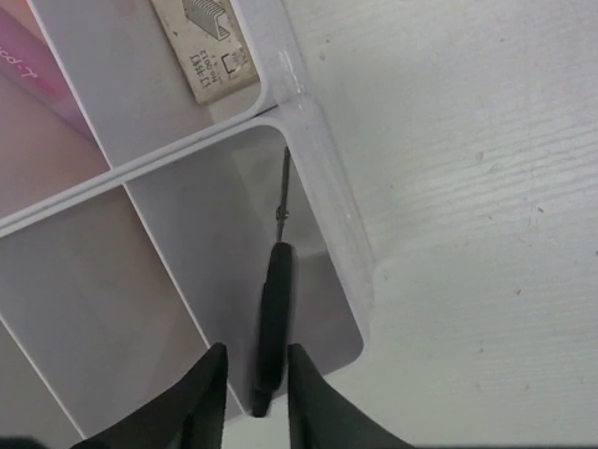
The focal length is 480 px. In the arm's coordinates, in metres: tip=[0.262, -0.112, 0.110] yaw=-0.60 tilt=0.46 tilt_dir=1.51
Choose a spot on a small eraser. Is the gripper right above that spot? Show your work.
Small eraser: at (198, 20)
Where the gripper would land: (267, 343)
Gap right in the picture ≈ -0.044 m
Gap up in the picture ≈ 0.101 m
Picture right, in the arm's axes = (cos(yaw), sin(yaw)) = (cos(-0.60), sin(-0.60)) = (0.825, -0.565)
Picture up, in the arm's axes = (-sin(yaw), cos(yaw)) = (0.565, 0.825)
Move = gap right × picture right + gap up × picture up = -0.044 × (0.825, -0.565) + 0.101 × (0.565, 0.825) = (0.021, 0.108) m
New position = tip + move = (0.262, -0.112) + (0.021, 0.108) = (0.283, -0.004) m
Distance to move = √(0.021² + 0.108²) = 0.110 m
Lined up (within 0.02 m)? 0.110 ≥ 0.02, so no
